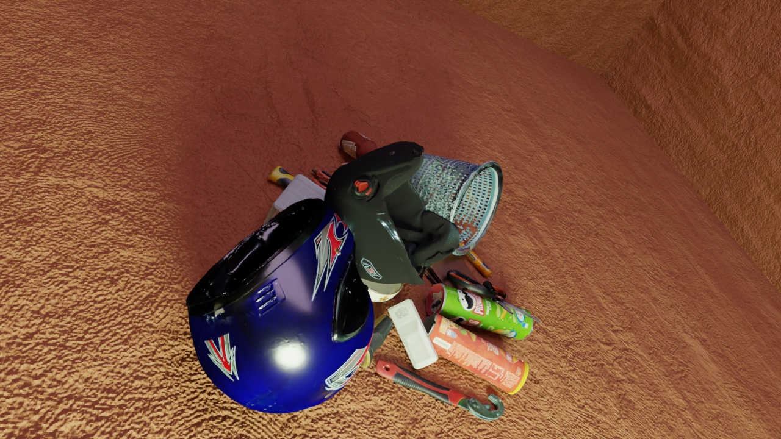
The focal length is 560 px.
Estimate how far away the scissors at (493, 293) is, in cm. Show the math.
Edges: (445, 276), (540, 320)
Physical span across the view: about 22.0 cm
Apparent span = sqrt((540 - 445)^2 + (320 - 276)^2) = 105 px
Depth = focal length * physical span / apparent span = 560 * 22.0 / 105 = 117.3 cm
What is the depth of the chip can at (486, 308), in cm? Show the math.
Edges: (427, 297), (533, 328)
Physical span across the view: about 23.4 cm
Apparent span = sqrt((533 - 427)^2 + (328 - 297)^2) = 110 px
Depth = focal length * physical span / apparent span = 560 * 23.4 / 110 = 119.1 cm
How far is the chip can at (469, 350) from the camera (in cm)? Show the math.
Edges: (424, 323), (526, 379)
Physical span across the view: about 22.7 cm
Apparent span = sqrt((526 - 424)^2 + (379 - 323)^2) = 116 px
Depth = focal length * physical span / apparent span = 560 * 22.7 / 116 = 109.6 cm
